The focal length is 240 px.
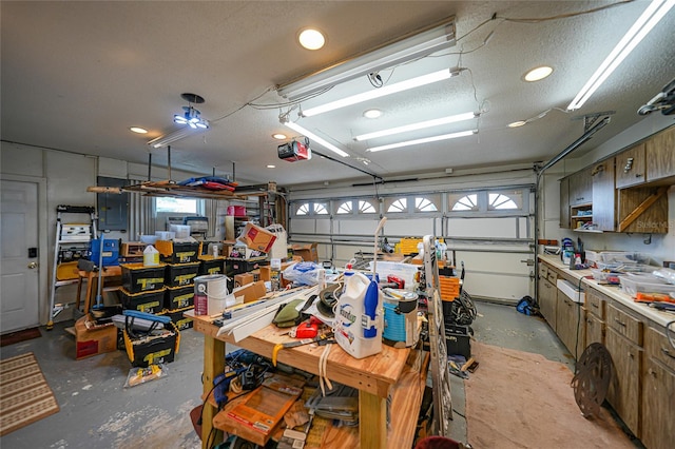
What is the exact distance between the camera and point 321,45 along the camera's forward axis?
154cm

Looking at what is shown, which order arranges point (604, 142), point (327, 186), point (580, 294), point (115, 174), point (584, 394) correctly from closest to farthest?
point (584, 394)
point (580, 294)
point (604, 142)
point (115, 174)
point (327, 186)

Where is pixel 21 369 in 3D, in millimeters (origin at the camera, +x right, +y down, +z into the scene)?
(-3462, 1589, 2586)

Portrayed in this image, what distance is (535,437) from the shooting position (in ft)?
6.08

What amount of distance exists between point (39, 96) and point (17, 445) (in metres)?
2.85

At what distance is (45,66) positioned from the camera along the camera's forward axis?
5.72 feet

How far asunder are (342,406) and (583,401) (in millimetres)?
2444

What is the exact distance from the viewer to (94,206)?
13.5ft

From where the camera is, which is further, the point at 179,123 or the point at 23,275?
the point at 23,275

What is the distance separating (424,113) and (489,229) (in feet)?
11.7

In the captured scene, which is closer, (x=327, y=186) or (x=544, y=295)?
(x=544, y=295)

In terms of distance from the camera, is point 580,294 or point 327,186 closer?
point 580,294

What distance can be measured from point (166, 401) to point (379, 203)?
5.25 m

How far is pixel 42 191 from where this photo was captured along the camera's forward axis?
3.67 m

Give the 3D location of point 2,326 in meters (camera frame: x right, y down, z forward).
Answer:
(-4.80, 1.46, 3.38)

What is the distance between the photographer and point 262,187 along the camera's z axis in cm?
357

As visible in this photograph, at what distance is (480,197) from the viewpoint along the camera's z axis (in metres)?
5.05

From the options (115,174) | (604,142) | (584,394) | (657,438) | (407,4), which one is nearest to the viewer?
(407,4)

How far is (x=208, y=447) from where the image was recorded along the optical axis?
4.44 ft

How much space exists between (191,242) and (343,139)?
290cm

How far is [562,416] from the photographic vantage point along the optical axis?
2.05m

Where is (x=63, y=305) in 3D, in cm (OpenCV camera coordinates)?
(-446, 131, 385)

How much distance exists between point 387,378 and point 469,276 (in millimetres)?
5077
